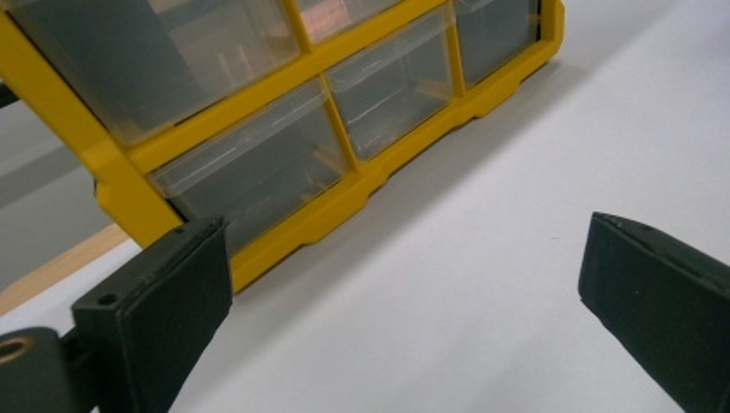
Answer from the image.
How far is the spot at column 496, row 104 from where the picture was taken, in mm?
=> That's 343 mm.
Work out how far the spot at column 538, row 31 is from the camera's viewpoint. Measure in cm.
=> About 36.0 cm.
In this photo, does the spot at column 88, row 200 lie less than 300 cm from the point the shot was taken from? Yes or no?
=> Yes.
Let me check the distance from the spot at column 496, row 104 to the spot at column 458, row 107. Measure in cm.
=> 4.8 cm or so.
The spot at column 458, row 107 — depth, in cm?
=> Close to 31.9 cm.
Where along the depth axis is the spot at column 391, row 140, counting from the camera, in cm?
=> Estimated at 30.4 cm.
